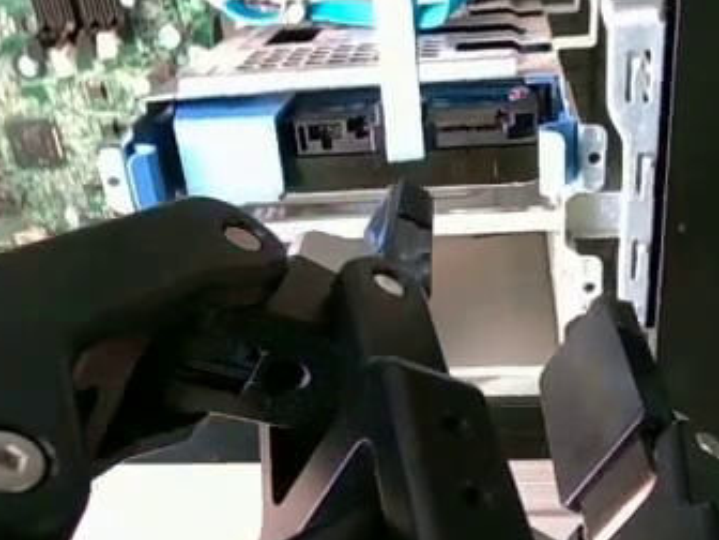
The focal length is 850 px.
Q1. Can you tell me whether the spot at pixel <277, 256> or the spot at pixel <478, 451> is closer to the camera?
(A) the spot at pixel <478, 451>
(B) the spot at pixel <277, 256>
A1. (A)

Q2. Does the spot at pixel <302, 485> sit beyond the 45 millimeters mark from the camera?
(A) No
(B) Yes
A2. (B)

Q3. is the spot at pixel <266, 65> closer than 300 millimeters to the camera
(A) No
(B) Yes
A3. (B)

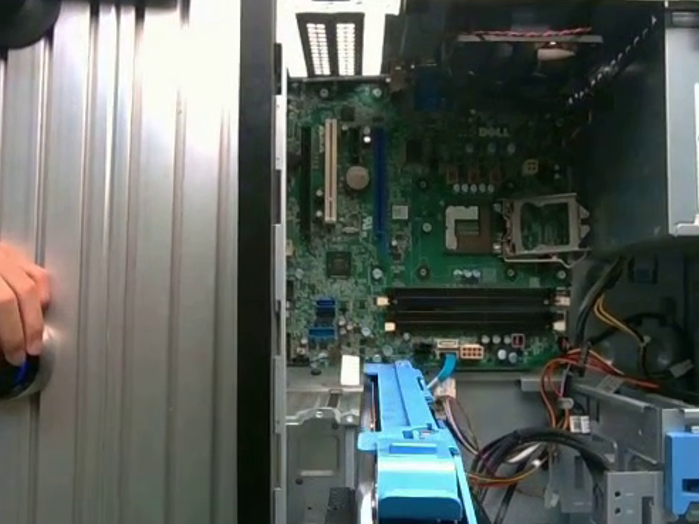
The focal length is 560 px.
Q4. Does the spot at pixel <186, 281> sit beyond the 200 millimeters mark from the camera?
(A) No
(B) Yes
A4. (B)

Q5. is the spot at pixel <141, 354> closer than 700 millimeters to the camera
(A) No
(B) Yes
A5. (B)

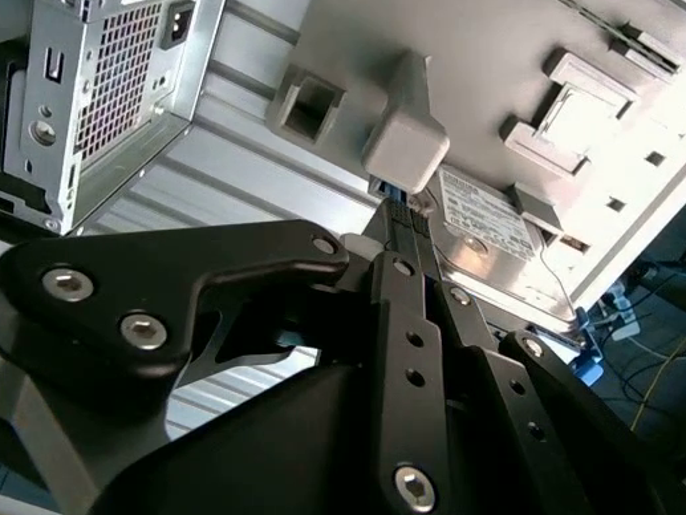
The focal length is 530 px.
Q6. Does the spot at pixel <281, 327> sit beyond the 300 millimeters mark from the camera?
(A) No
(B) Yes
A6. (A)

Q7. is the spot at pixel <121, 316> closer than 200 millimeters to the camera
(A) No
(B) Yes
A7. (B)

